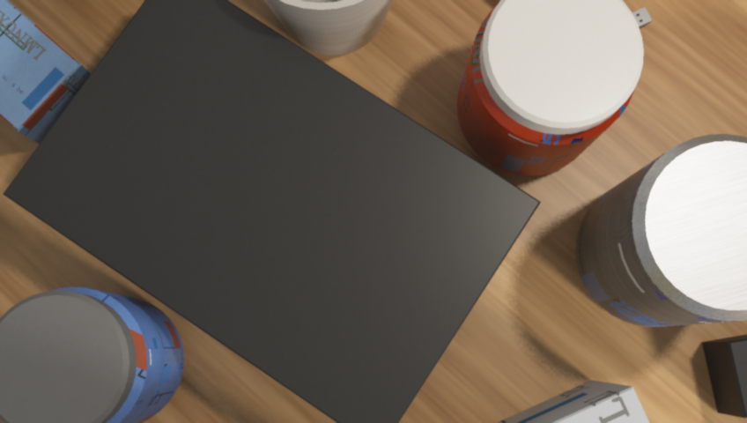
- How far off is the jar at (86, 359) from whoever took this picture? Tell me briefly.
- About 35.4 cm.
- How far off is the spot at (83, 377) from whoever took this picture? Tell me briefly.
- About 35.3 cm.
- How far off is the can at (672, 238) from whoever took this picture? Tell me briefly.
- About 34.8 cm.
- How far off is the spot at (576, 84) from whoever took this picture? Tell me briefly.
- About 37.0 cm.
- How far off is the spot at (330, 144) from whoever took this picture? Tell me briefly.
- About 39.9 cm.
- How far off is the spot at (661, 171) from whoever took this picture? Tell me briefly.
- About 35.2 cm.
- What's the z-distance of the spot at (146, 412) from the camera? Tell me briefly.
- About 40.9 cm.
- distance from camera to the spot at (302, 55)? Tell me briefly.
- Approximately 40.5 cm.
